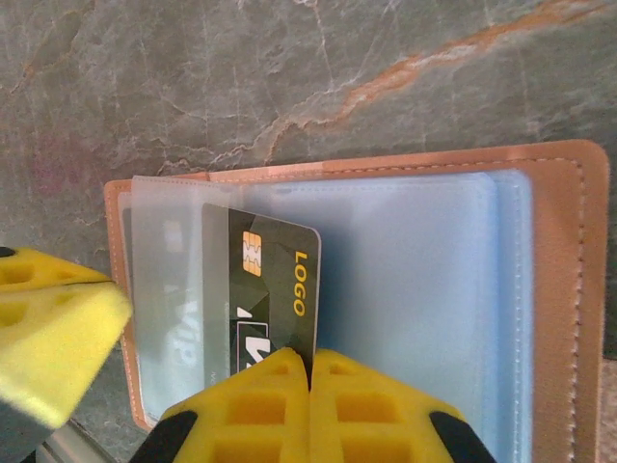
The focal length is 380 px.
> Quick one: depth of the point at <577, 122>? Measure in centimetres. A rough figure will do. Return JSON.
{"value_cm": 7}
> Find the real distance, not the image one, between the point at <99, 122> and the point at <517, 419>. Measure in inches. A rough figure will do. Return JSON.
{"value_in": 7}
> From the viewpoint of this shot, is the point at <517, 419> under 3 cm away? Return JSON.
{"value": false}
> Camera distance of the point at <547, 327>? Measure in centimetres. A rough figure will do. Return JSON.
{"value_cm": 7}
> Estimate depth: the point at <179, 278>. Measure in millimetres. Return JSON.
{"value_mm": 131}
